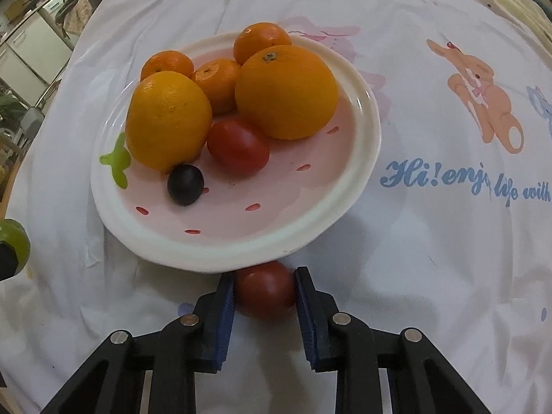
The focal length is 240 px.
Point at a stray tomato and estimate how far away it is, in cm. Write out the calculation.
Pixel: (237, 144)
Edges: (209, 130), (266, 163)
Size in the image = √((266 − 209)² + (163 − 130)²) = 66 px
True size ≈ 3.8 cm
Depth = focal length × true size / size in the image = 240 × 3.8 / 66 = 13.8 cm
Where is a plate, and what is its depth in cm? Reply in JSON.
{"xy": [256, 219], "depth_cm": 13.3}
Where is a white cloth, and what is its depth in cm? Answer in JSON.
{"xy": [386, 275], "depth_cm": 10.5}
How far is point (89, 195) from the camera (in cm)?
14.8
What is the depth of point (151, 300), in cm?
12.3
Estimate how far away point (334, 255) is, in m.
0.117
